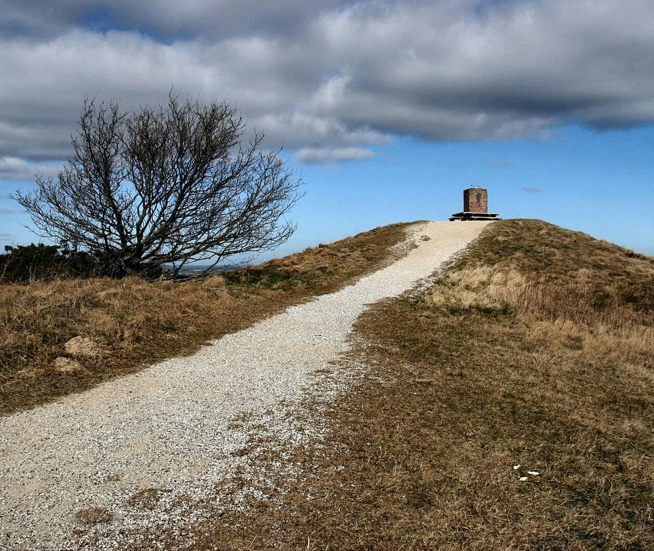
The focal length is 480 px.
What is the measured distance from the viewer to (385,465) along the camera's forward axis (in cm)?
483

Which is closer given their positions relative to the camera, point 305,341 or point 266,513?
point 266,513

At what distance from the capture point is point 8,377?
6737 millimetres

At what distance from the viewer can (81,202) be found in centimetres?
1372

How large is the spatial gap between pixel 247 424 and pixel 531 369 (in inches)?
211

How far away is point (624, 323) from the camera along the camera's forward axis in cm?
1300

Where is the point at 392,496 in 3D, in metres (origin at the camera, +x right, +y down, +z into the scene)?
(0.59, 1.99, 4.30)

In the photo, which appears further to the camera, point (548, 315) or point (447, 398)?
point (548, 315)

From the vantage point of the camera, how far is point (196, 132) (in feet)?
46.3

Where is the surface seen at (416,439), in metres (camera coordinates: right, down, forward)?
(1.03, 1.88, 5.47)

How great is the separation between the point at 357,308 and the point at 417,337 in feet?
10.5

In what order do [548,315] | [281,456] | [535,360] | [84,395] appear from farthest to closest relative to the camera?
1. [548,315]
2. [535,360]
3. [84,395]
4. [281,456]

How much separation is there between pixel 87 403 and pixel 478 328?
867cm

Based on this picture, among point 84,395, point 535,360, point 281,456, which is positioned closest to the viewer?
point 281,456

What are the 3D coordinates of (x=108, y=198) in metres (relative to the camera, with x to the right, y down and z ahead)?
(-6.29, -2.23, 13.78)

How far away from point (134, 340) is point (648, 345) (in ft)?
36.3

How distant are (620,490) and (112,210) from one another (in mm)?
13794

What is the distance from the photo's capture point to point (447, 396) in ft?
22.9

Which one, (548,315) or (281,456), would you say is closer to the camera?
(281,456)

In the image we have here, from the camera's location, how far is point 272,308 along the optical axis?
41.9ft

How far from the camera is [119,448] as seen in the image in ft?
16.4

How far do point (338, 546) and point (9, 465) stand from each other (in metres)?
3.31

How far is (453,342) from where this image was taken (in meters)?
10.2
